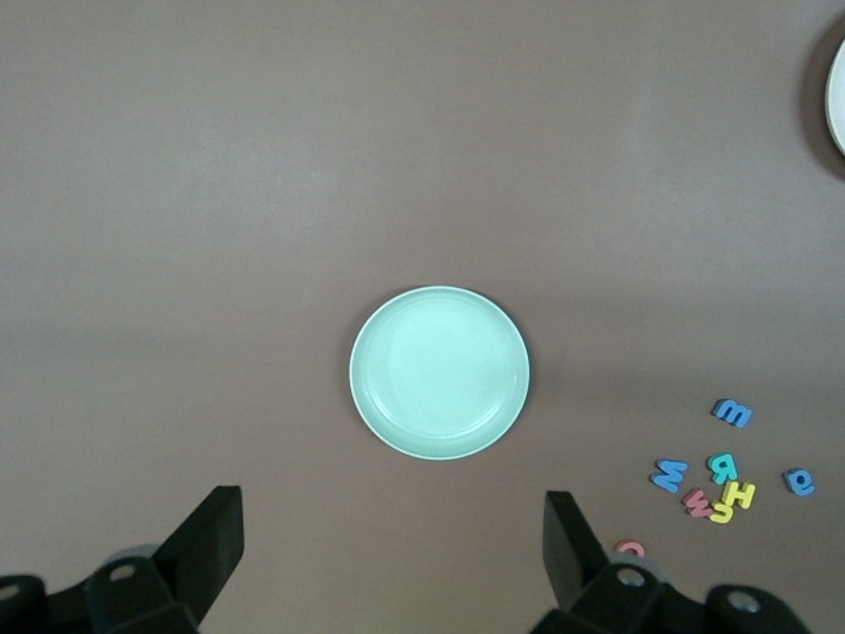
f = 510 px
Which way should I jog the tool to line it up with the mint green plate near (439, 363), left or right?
Right.

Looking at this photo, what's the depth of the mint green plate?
Approx. 58.6 centimetres.

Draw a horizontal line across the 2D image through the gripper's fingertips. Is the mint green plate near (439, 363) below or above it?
Above.

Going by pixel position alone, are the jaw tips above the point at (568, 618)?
Yes.

